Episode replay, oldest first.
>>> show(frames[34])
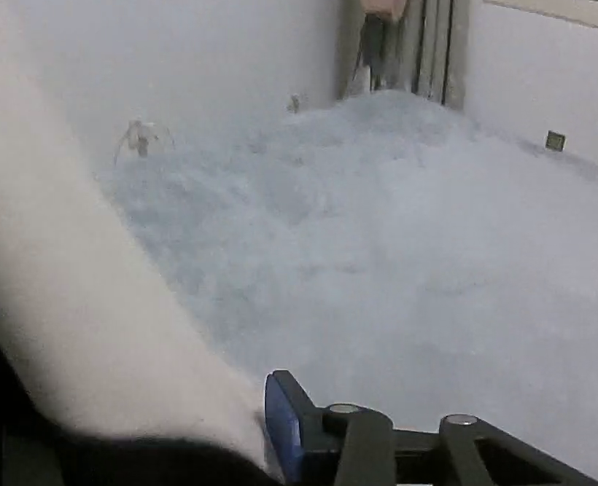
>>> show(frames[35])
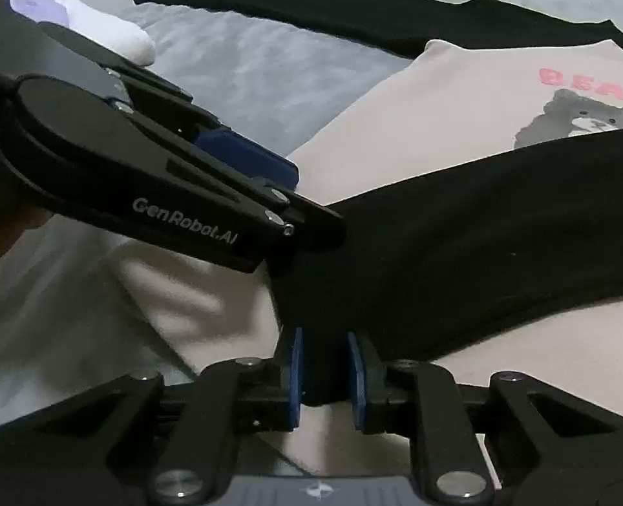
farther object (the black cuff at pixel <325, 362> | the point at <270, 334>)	The point at <270, 334>
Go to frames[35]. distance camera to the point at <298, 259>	19 centimetres
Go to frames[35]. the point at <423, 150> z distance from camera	24 centimetres
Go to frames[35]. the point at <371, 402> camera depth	9 centimetres
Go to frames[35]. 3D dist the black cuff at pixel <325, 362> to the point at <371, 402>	5 centimetres
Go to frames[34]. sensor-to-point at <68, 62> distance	135 centimetres
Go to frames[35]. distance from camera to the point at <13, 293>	18 centimetres
